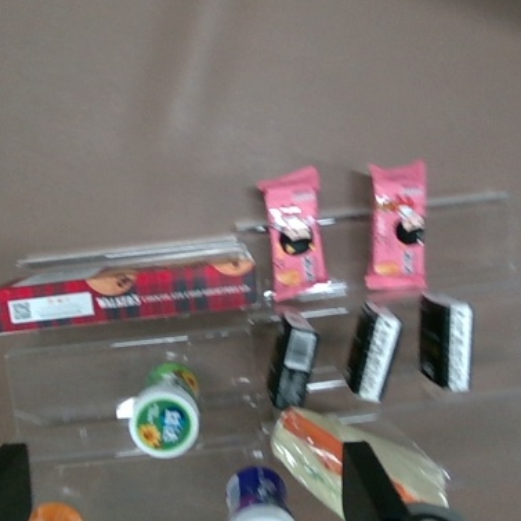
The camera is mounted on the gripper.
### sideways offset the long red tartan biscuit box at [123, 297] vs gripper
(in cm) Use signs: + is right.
-8.0

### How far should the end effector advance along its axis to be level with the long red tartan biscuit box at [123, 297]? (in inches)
12.3

